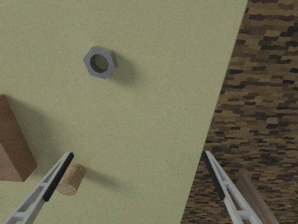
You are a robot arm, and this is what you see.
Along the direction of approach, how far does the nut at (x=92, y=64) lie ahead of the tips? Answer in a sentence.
Along where the gripper points, the separation between its tips and the nut at (x=92, y=64) is 5.4cm.

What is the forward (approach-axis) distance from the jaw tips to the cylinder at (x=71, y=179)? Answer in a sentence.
Projected onto the approach axis, the distance from the fingertips to the cylinder at (x=71, y=179) comes to 3.2cm.

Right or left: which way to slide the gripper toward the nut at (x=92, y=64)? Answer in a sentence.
Horizontally, the nut at (x=92, y=64) is offset from the gripper to the left.

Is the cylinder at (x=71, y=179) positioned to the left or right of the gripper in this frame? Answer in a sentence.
Relative to my fingers, the cylinder at (x=71, y=179) is on my left.

